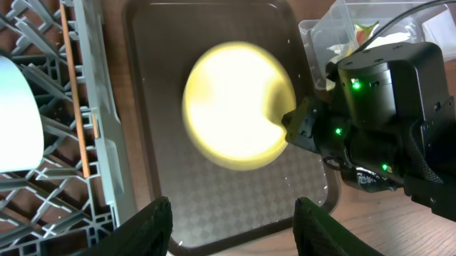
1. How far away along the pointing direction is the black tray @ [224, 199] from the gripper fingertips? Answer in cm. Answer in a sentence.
In the gripper's forward direction, the gap from the tips to the black tray measures 19.3 centimeters.
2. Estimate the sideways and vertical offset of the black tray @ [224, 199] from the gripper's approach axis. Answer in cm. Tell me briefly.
Shift 0.8 centimeters to the left and 17.6 centimeters down.
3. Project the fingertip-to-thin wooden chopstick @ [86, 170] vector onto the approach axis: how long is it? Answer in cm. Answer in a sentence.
To be level with the thin wooden chopstick @ [86, 170], the gripper must still advance 16.0 centimeters.
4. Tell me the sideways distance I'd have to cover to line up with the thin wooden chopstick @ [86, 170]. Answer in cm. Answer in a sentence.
With respect to the gripper tips, the lateral displacement of the thin wooden chopstick @ [86, 170] is 17.6 centimeters to the left.
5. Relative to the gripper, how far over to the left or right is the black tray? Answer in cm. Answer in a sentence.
For the fingers to line up with the black tray, the hand should shift 0.8 centimeters to the left.
